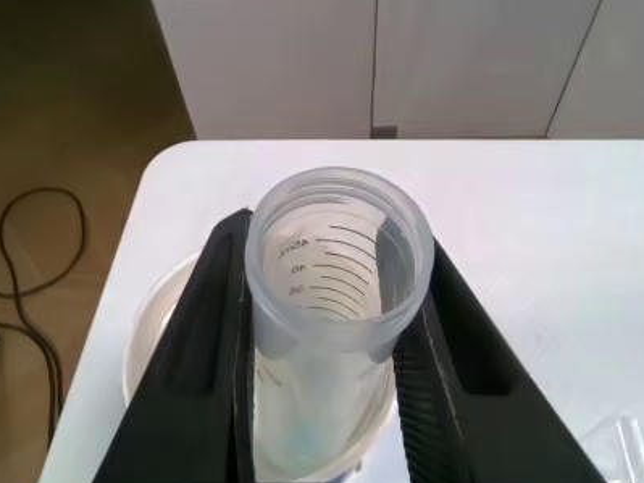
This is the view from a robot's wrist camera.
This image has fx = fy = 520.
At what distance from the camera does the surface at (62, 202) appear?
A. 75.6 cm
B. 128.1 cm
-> B. 128.1 cm
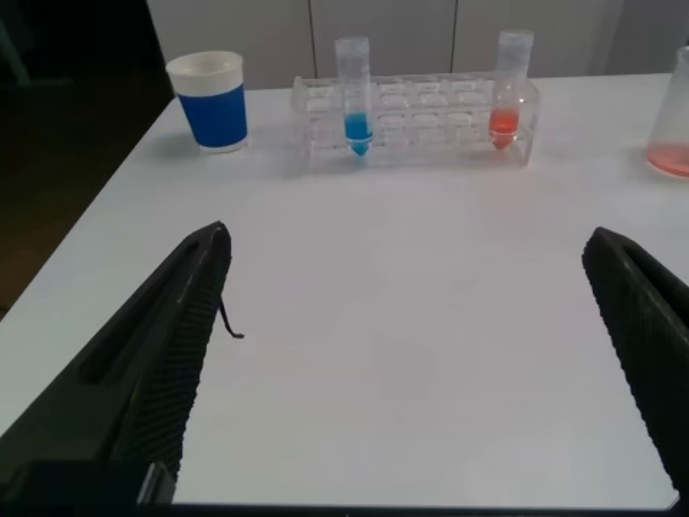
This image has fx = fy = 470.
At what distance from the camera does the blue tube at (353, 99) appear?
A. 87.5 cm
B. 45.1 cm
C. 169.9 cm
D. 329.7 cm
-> B. 45.1 cm
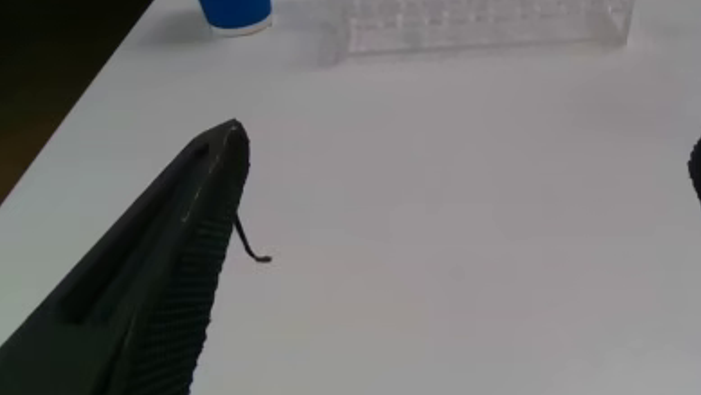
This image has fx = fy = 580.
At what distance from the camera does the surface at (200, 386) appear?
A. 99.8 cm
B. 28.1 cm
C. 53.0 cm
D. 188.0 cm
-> B. 28.1 cm
